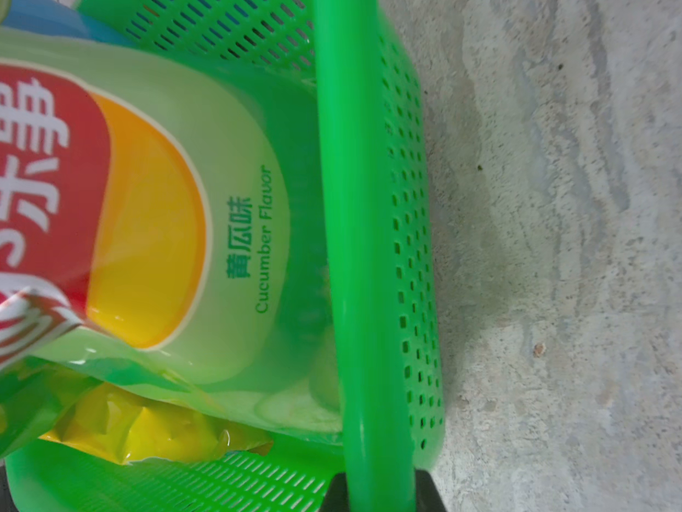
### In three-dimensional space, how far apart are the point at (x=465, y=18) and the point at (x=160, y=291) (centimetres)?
Roughly 18.0 cm in a straight line.

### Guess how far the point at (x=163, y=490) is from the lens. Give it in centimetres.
Estimated at 19.9 cm.

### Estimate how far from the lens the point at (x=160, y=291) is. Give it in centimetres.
It's roughly 9.8 cm from the lens.

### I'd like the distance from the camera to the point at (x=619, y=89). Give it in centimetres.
It's about 13.7 cm away.

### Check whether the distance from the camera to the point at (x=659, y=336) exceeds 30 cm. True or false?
False.

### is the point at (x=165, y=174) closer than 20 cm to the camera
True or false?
True.

